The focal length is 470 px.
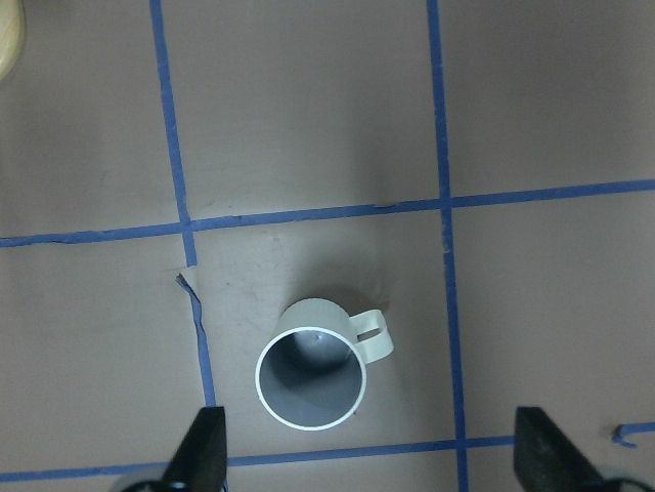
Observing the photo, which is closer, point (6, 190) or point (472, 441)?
point (6, 190)

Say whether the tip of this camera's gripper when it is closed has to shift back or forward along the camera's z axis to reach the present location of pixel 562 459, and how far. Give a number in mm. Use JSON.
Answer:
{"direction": "back", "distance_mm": 45}

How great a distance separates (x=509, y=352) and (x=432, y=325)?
3.04 inches

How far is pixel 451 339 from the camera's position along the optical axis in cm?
44.3

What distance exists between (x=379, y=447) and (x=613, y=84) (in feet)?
1.28

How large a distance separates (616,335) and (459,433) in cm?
17.4

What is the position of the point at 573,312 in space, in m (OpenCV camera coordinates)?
(0.225, 0.059, 0.439)

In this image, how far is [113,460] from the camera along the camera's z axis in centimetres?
46.3

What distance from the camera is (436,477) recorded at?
1.526 ft

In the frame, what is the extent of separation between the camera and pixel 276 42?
40.3 cm

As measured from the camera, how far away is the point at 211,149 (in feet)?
1.37

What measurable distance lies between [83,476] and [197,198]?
29.9 centimetres

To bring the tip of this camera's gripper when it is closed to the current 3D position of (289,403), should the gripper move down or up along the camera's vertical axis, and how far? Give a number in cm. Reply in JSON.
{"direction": "down", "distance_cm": 6.6}

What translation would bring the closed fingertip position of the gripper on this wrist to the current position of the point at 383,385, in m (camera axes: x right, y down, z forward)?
(0.038, 0.073, 0.290)

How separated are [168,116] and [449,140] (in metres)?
0.25

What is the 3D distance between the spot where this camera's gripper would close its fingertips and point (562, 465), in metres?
0.06

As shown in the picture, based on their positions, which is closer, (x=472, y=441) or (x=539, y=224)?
(x=539, y=224)

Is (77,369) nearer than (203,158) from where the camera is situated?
No

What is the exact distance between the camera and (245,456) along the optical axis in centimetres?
46.2

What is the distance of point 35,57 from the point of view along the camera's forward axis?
405mm

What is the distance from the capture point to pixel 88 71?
40.7 centimetres

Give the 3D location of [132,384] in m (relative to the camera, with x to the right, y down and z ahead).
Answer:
(-0.188, 0.130, 0.450)

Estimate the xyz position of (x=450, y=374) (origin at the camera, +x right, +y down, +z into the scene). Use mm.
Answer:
(114, 120, 449)

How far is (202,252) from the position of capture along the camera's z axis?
43.1cm

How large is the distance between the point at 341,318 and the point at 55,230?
0.883ft
